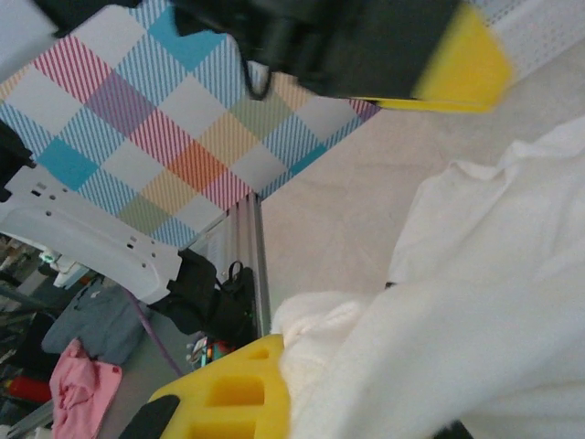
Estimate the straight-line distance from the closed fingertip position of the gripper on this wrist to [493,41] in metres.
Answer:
0.130

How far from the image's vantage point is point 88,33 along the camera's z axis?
0.537 meters

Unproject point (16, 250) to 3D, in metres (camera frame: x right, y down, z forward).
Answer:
(-2.090, 0.226, 2.739)

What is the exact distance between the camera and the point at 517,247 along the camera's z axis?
0.327 m

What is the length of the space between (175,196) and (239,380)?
71.5 cm

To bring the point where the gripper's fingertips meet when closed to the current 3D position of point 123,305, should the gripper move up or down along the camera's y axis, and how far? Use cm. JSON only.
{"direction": "down", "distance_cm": 13.4}

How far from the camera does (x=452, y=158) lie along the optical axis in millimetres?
444

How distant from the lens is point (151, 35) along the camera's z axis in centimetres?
55.1

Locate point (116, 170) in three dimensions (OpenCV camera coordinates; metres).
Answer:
(-0.330, -0.097, 0.688)

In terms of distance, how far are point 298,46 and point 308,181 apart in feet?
1.583

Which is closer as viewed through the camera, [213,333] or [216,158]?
[213,333]

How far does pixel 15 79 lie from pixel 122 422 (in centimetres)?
58.3

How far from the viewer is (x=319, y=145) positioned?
0.715 metres

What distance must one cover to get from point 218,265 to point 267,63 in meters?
0.548

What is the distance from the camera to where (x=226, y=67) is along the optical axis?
0.597 meters

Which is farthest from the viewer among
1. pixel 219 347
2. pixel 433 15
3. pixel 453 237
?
pixel 219 347

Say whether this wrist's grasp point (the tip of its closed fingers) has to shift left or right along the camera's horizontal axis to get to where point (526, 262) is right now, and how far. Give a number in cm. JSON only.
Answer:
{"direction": "right", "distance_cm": 20.9}

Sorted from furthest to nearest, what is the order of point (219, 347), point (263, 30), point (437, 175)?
point (219, 347)
point (437, 175)
point (263, 30)

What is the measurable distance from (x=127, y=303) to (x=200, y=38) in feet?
1.684

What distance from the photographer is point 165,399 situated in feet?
0.206

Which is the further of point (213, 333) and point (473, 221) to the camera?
point (213, 333)

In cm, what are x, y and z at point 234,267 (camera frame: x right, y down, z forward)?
(-9.4, 8.2, 62.9)

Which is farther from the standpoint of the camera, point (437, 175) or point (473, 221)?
point (437, 175)

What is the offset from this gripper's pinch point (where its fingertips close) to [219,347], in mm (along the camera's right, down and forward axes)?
(-96, 140, 404)

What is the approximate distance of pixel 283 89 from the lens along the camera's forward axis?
0.633 m

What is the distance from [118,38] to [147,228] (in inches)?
15.04

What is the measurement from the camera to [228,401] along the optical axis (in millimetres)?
74
